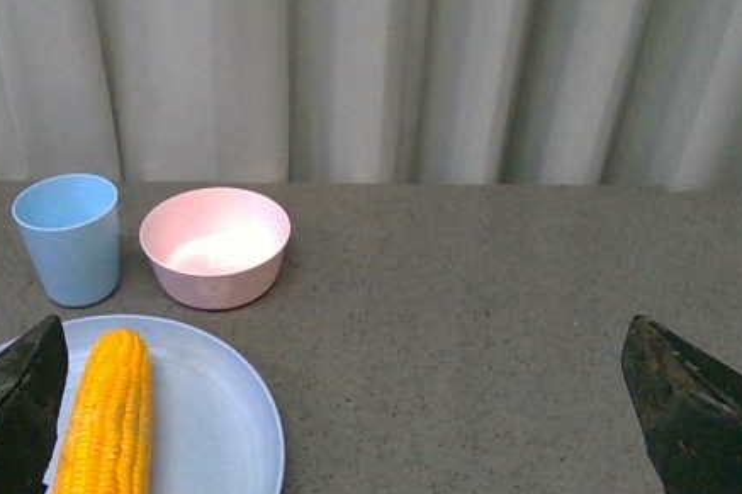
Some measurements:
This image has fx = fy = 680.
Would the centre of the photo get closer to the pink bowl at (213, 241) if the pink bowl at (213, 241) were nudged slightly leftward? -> no
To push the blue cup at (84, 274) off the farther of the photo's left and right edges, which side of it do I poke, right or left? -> left
